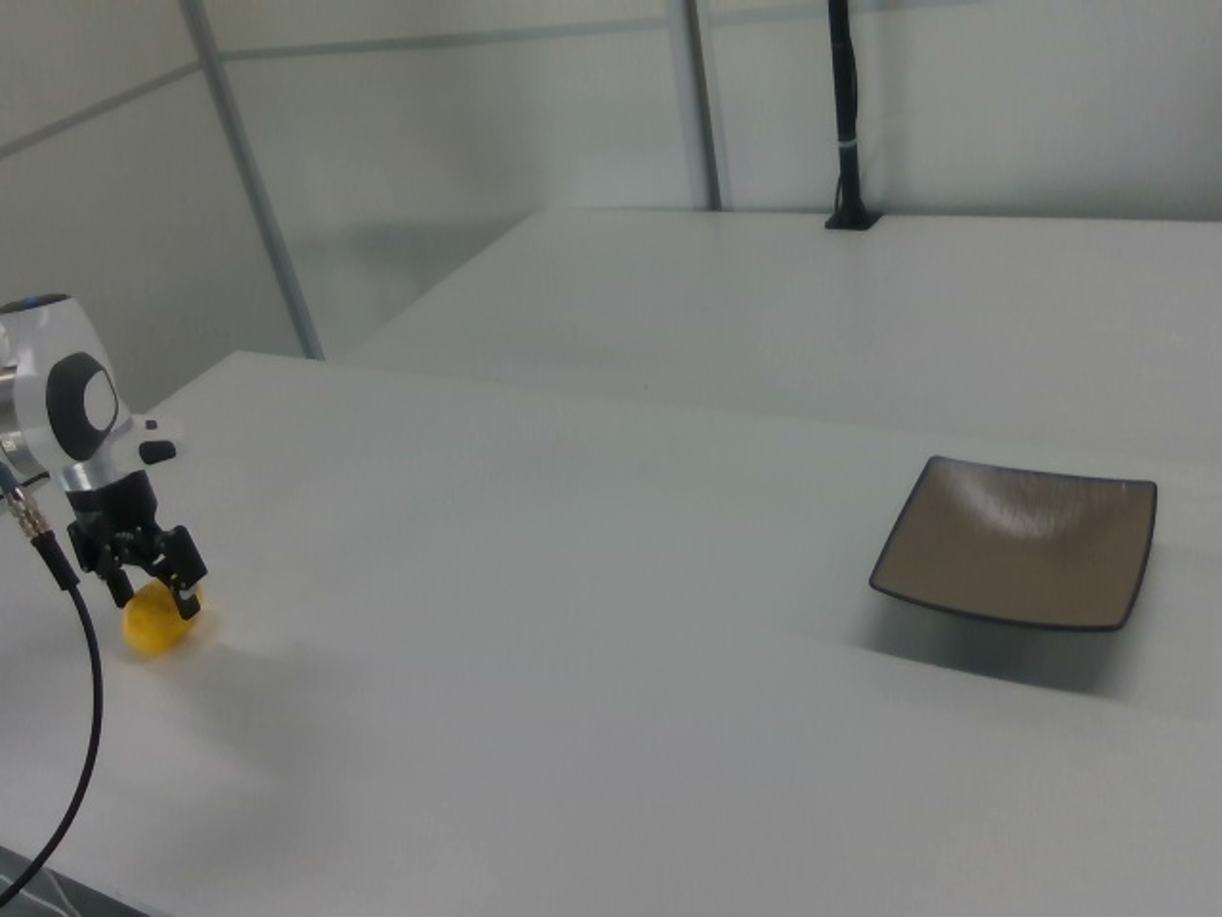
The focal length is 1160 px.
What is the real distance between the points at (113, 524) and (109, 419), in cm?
13.9
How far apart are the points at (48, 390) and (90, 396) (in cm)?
4.0
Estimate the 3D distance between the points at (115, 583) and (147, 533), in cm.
10.8
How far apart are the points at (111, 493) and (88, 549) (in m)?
0.12
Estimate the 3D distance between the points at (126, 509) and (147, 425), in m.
0.08
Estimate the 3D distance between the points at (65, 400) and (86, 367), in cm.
5.2
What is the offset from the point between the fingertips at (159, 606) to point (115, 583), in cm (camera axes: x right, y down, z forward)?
-4.7, -2.4, 0.1
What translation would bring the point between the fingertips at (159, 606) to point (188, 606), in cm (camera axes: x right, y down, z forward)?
4.3, -0.5, -3.5
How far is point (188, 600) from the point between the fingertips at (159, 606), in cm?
6.0
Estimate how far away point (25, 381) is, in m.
0.98
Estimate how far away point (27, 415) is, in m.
0.97
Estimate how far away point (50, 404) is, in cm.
97.2
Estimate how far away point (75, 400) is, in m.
0.99
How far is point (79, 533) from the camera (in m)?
1.19
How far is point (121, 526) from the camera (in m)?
1.13
